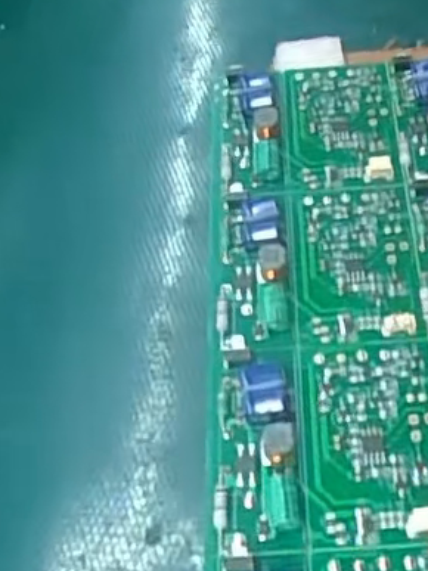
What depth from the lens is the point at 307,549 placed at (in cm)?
18.3

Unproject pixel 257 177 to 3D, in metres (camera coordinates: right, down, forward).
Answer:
(0.012, -0.030, 0.230)

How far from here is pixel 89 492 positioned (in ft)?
0.687

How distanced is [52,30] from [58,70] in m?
0.020

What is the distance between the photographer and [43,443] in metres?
0.217

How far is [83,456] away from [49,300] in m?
0.045

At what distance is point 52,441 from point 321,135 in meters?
0.109

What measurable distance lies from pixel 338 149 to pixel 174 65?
71mm

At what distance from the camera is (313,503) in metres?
0.187

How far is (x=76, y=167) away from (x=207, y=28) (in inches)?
2.69

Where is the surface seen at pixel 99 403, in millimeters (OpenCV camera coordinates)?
(-29, 29, 220)

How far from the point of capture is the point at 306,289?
0.211 meters

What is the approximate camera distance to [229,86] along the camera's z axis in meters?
0.246

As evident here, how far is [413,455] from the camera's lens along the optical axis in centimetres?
18.9

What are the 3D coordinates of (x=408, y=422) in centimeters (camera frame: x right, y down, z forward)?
(4.5, 3.1, 19.3)

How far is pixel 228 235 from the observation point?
0.221 metres

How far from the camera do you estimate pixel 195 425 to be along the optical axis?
21.2 centimetres

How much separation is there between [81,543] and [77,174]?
10.6 cm

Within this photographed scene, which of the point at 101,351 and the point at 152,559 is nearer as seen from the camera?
the point at 152,559
